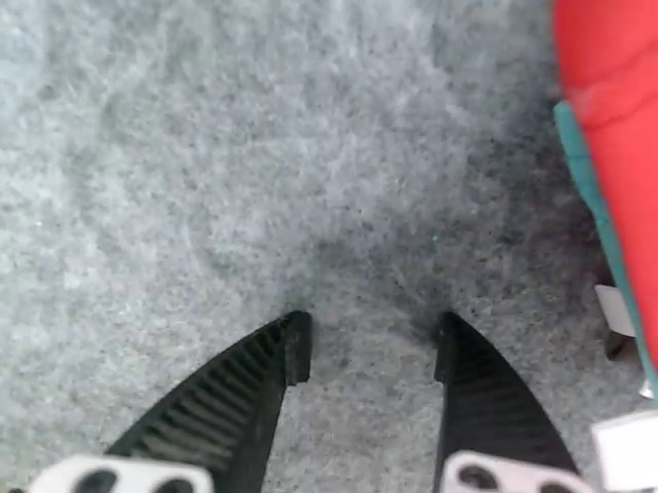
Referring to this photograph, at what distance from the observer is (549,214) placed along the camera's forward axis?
0.15m

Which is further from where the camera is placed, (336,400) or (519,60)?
(336,400)

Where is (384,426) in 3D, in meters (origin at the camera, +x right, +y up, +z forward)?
(0.023, -0.070, 0.178)

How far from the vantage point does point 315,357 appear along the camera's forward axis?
0.549 feet

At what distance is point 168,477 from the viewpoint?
71 millimetres

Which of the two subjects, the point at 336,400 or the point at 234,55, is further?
the point at 336,400

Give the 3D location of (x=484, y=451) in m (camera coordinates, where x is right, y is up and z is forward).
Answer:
(0.027, -0.035, 0.080)

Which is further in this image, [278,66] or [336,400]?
[336,400]

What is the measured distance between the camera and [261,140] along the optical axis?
0.470 feet

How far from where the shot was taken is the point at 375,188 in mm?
147

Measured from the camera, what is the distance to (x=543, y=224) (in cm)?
15.2

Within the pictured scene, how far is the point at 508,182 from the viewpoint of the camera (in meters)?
0.15

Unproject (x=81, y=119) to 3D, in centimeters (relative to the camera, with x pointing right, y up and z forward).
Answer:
(-7.3, 3.7, 14.2)

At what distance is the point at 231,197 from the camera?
14.9 centimetres

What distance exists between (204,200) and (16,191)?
0.06 m

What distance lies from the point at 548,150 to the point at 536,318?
0.190 ft

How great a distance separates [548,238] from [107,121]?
144 millimetres

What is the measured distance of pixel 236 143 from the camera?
14.4cm

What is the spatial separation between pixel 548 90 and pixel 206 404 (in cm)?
12.6

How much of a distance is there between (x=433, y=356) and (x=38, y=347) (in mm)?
140

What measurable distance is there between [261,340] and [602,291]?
11.2 cm
